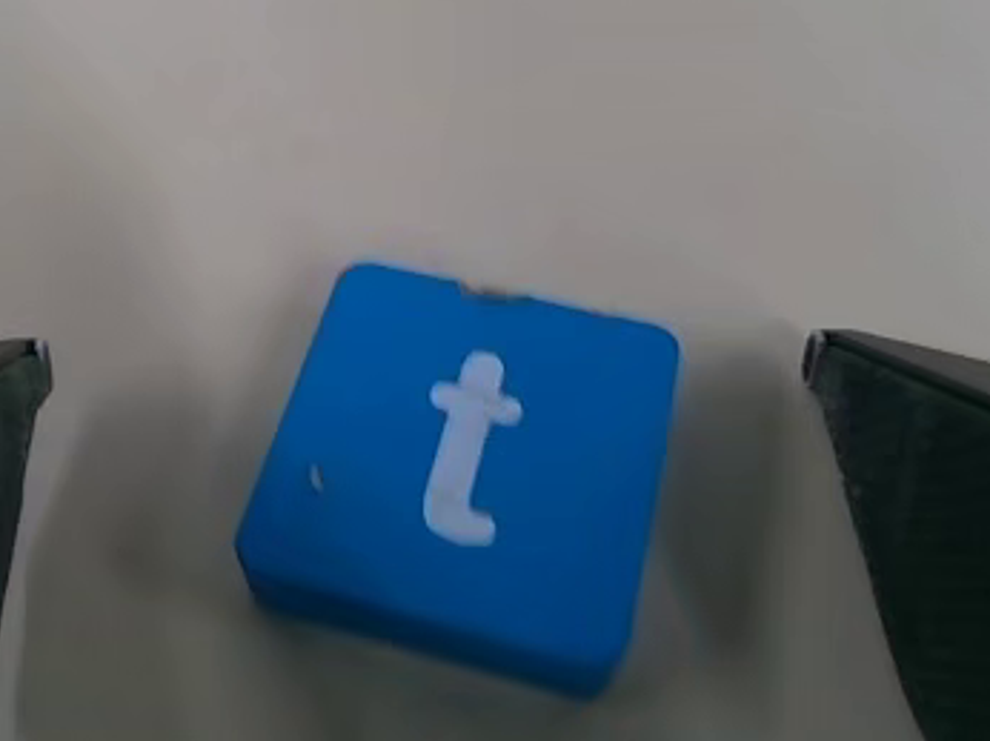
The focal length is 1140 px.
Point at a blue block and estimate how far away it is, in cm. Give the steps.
Location: (459, 482)
Edge pixels: (285, 417), (651, 521)
Size in the image = √((651 - 285)² + (521 - 417)²) = 380 px
Actual size ≈ 3.0 cm
Depth = focal length × actual size / size in the image = 1140 × 3.0 / 380 = 9.0 cm
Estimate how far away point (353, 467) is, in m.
0.090
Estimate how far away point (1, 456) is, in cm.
8.7
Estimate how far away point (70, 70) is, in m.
0.133
